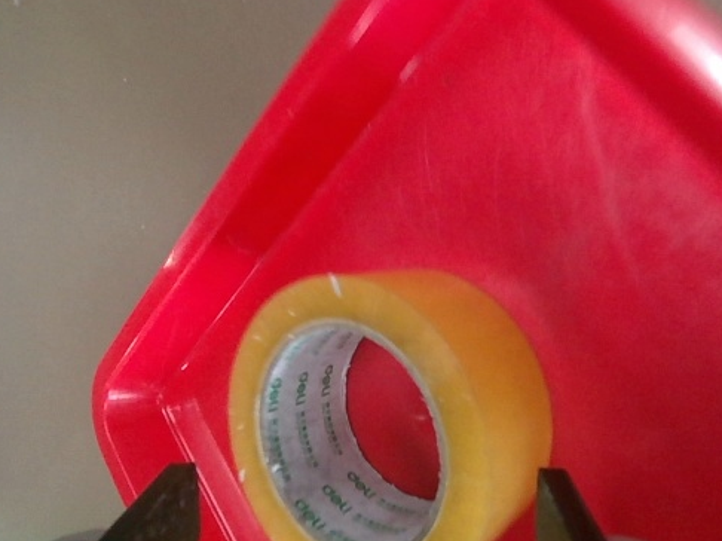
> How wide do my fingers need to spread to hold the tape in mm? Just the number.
111
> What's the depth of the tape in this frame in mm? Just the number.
175
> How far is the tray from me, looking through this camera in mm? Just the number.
181
